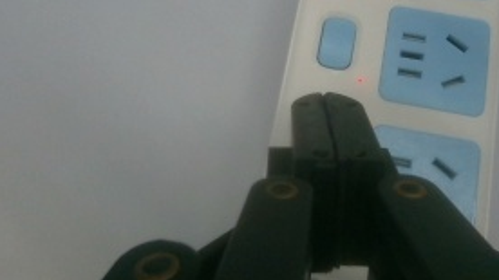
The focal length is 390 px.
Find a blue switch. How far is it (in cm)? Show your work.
Position in the image: (335, 44)
Edge pixels: (333, 67), (341, 19)
Apparent size = sqrt((341 - 333)^2 + (67 - 19)^2) = 49 px
Actual size ≈ 1.8 cm
Distance from the camera = focal length * actual size / apparent size = 390 * 1.8 / 49 = 14.3 cm
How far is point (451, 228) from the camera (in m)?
0.061
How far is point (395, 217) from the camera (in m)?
0.064
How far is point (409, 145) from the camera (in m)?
0.126
